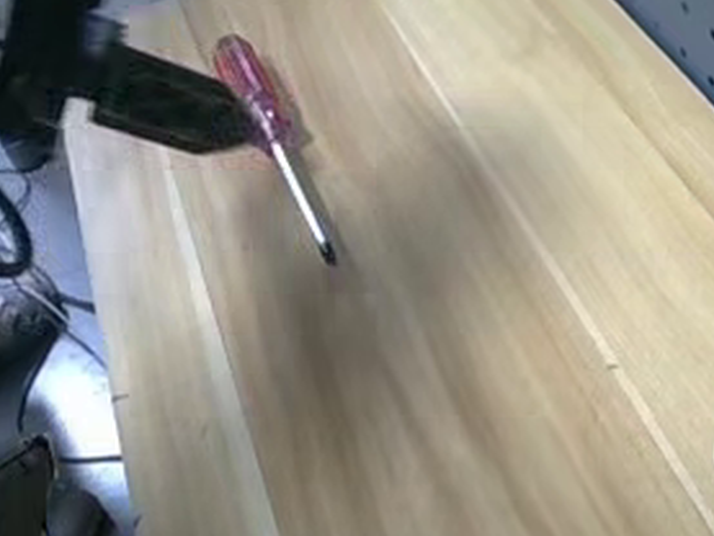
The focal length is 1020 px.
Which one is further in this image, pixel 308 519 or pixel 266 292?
pixel 266 292

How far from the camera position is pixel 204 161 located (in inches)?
20.06

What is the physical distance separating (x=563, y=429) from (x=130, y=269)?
0.716 ft

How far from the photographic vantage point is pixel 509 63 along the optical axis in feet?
1.64

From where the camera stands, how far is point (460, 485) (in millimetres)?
355

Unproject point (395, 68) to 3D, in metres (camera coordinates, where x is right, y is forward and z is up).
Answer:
(0.018, 0.519, 0.098)

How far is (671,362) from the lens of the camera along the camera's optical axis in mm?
367

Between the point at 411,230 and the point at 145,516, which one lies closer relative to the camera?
the point at 145,516

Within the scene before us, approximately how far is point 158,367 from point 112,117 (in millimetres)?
114

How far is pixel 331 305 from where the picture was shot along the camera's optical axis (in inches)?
16.76

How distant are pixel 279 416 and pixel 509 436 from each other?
0.09 metres

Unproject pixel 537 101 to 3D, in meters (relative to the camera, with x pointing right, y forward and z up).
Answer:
(0.081, 0.475, 0.074)

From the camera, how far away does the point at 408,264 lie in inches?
16.92

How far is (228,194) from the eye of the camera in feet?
1.60

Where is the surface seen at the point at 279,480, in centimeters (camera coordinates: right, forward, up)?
(-2.9, 37.5, -8.0)

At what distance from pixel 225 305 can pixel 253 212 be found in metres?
0.06

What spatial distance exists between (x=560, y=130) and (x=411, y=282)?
10.1cm

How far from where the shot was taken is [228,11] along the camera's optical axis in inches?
23.42

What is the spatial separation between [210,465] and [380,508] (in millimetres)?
73

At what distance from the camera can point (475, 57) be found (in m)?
0.51
